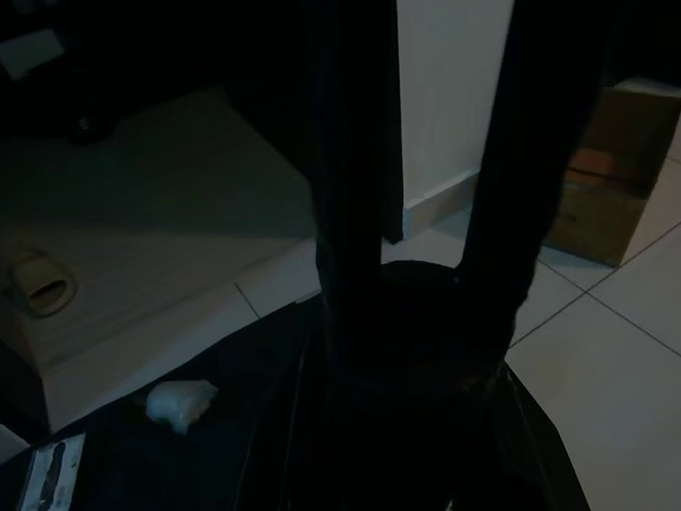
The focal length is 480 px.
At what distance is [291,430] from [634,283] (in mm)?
1038

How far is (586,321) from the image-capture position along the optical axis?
34.56 inches

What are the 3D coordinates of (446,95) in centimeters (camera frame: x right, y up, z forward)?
(20.5, 31.0, 91.2)

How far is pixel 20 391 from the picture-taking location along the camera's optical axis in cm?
82.4

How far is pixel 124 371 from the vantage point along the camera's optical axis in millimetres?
910

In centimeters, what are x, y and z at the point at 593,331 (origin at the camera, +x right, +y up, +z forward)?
(46.5, -14.1, 86.1)

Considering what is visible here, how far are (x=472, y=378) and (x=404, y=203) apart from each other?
0.982 metres

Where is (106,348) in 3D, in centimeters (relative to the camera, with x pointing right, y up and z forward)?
(-46.8, -18.6, 95.5)

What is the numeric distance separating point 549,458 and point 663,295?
1019 millimetres

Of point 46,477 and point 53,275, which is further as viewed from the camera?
point 53,275

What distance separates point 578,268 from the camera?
3.175ft

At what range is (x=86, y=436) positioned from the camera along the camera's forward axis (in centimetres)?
81.6

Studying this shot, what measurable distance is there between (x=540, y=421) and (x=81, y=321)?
3.660 feet

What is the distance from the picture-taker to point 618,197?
857 mm

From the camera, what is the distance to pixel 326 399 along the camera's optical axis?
7.2 cm

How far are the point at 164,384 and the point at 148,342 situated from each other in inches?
6.54

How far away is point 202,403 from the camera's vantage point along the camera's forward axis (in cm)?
80.1

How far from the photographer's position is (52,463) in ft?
2.570

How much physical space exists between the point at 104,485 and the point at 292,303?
44.2 cm
